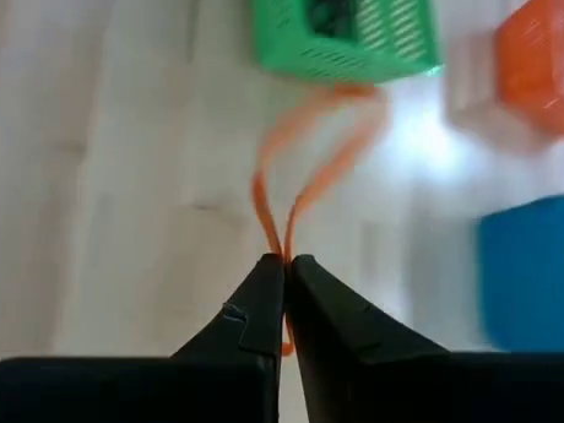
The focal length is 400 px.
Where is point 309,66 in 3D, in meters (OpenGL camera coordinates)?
(0.016, 0.085, -0.237)

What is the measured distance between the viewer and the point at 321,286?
0.085 m

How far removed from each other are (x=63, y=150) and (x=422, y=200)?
25.2cm

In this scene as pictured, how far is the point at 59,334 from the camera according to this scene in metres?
0.166

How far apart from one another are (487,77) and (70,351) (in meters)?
0.422

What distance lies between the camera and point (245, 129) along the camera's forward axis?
23.6 centimetres

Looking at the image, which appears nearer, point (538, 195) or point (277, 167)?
point (277, 167)

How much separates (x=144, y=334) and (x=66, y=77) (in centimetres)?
12.8

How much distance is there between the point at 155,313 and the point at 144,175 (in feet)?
0.223

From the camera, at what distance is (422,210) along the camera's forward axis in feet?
1.034

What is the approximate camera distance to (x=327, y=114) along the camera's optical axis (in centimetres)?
27.5

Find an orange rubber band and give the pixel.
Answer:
(312, 148)

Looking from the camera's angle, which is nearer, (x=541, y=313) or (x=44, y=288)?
(x=44, y=288)

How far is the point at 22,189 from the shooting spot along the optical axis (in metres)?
0.166

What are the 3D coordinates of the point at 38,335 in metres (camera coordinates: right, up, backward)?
(-0.103, -0.052, -0.162)

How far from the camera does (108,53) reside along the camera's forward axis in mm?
197

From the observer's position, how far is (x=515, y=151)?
409mm

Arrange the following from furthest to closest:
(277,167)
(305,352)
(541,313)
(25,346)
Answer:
1. (541,313)
2. (277,167)
3. (25,346)
4. (305,352)
